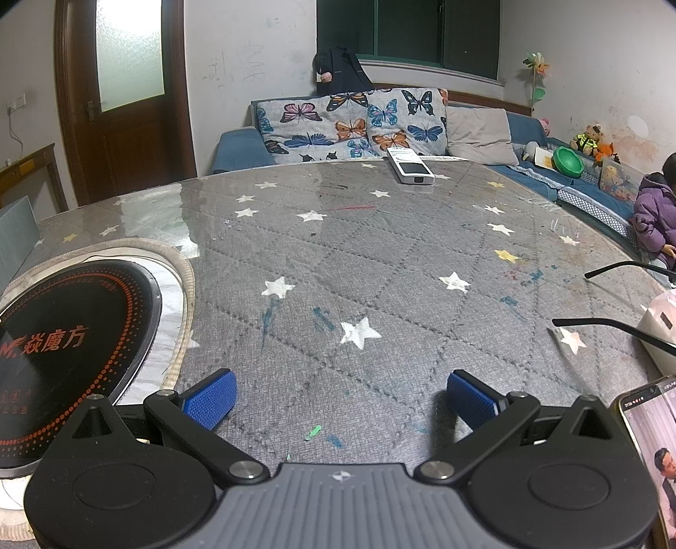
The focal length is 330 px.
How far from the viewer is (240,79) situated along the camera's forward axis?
5.280ft

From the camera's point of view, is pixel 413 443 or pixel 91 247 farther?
pixel 91 247

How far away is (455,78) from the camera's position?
245.4 centimetres

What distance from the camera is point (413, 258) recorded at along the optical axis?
0.253m

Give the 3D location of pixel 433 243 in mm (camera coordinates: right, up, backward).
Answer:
(83, 28, -275)

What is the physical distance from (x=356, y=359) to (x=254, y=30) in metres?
2.018

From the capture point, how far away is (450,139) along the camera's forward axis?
1.883 metres

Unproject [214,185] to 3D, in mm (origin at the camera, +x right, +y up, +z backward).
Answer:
(-173, 128, -424)

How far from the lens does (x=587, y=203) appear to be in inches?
56.25

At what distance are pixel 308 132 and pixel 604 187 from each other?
6.556ft

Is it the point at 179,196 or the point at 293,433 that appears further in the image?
the point at 179,196

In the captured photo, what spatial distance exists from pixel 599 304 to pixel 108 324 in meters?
0.383

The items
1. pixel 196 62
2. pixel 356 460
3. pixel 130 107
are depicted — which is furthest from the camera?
pixel 130 107

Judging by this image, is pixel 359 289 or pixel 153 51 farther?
pixel 153 51

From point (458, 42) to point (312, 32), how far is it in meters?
1.702

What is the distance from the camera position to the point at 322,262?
0.815 feet

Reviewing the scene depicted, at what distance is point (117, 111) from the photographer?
1.607 m

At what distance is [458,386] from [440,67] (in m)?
3.219

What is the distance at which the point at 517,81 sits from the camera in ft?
7.882

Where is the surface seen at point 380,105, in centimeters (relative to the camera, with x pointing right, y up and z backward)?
(23.9, 98.1, -168.5)

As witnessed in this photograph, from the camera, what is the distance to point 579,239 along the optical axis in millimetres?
300

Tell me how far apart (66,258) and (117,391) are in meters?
0.237

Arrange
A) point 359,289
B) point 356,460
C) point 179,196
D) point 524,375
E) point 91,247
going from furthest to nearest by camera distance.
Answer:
point 179,196, point 91,247, point 359,289, point 524,375, point 356,460
